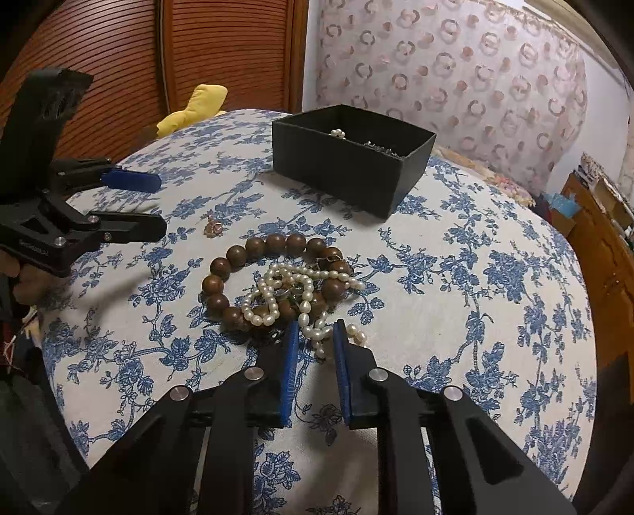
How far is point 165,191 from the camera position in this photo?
0.702ft

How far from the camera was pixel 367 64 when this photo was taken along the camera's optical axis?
4.831ft

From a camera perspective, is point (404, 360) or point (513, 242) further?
point (513, 242)

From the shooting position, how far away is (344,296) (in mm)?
135

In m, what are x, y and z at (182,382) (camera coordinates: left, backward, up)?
(0.071, -0.105, -0.061)

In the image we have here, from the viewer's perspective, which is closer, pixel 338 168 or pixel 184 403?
pixel 184 403

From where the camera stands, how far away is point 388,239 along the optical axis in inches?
7.18

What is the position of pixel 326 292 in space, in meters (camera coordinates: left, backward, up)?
(-0.006, -0.133, -0.014)

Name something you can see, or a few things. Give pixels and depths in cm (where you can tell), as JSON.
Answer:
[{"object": "small rose-gold flower brooch", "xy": [214, 228], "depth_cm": 17.5}, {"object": "brown wooden bead bracelet", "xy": [254, 246]}, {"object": "black open box", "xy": [349, 174], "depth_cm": 18.7}, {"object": "white pearl strand", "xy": [308, 296]}]

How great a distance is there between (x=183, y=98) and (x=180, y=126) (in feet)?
1.043

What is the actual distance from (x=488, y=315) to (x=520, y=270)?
0.271 ft

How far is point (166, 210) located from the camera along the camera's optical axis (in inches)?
7.62

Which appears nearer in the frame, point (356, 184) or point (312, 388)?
point (312, 388)

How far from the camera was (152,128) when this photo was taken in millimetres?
443

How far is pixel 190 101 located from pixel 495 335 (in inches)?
30.46

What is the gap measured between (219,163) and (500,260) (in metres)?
0.316

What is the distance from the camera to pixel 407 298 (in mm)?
148

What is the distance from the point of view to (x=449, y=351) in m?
0.125
